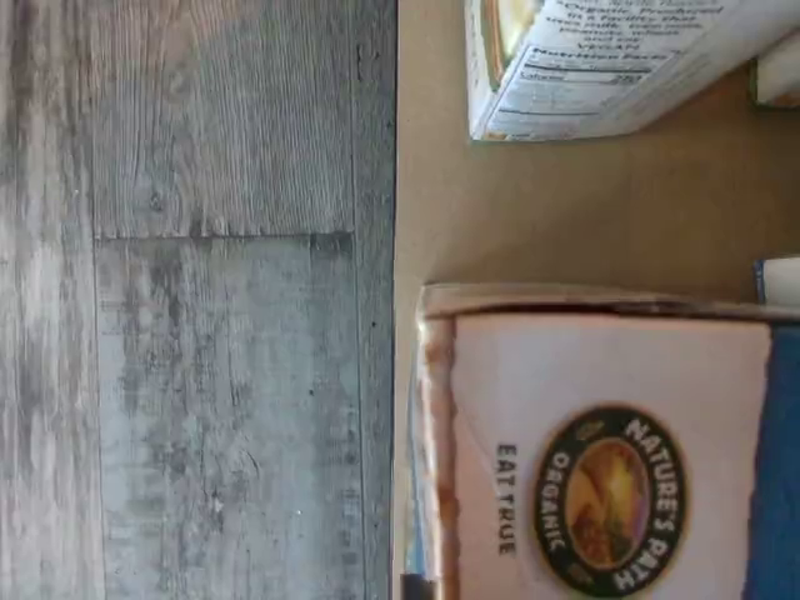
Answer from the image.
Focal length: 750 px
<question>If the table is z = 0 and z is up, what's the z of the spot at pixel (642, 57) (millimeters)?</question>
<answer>117 millimeters</answer>
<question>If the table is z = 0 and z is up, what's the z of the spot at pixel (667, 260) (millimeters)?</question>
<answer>0 millimeters</answer>
